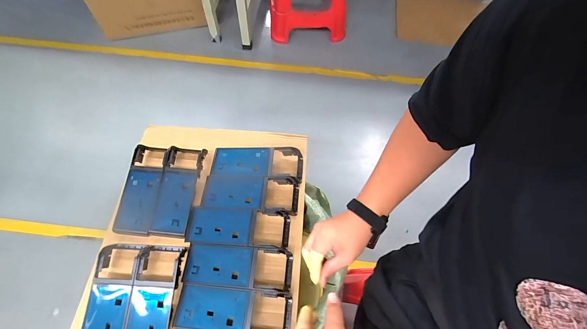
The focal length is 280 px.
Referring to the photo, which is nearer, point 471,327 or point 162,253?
point 471,327

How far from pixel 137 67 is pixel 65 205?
69.4cm

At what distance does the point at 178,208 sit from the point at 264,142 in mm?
252

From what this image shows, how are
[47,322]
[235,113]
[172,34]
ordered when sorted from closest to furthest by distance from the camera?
1. [47,322]
2. [235,113]
3. [172,34]

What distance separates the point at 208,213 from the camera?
0.58 m

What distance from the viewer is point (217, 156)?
0.65m

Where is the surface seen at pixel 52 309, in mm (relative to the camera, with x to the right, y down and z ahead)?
(-755, 455, 866)

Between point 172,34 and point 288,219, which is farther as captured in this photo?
point 172,34

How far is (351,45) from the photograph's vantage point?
5.297 ft

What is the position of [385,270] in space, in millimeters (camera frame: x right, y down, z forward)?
(145, 168, 447)

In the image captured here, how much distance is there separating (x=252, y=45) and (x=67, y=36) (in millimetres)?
1128

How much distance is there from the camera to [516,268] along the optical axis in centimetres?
23.0

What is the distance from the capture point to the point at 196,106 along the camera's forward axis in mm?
1216

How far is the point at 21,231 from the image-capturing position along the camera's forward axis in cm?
95.9

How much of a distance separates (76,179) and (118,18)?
76.4cm

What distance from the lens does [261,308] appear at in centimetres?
52.5

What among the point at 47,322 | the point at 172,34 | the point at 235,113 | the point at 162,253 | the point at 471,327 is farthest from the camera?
the point at 172,34

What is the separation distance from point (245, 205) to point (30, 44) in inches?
56.39

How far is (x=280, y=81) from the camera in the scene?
1.28 meters

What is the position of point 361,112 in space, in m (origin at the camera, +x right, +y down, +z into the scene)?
(0.302, -0.229, 1.256)

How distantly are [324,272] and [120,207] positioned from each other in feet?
1.47

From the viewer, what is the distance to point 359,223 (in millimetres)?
437
